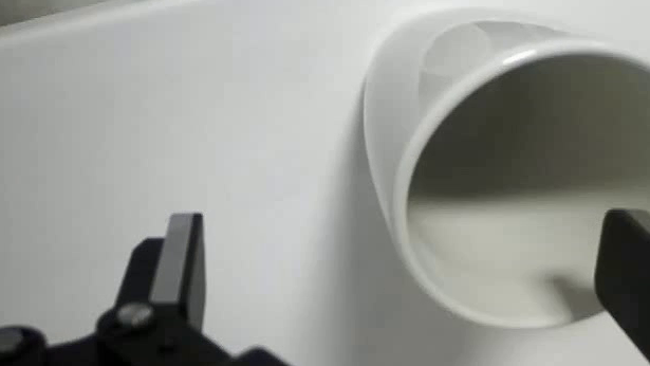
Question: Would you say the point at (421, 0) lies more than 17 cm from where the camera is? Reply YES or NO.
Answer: YES

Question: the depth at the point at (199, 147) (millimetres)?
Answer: 258 mm

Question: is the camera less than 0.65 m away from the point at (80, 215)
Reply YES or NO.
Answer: YES

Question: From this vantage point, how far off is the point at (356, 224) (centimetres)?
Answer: 27.8 cm

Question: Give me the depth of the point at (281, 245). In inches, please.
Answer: 10.9 in

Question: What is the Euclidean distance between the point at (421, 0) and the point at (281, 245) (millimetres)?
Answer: 104 mm

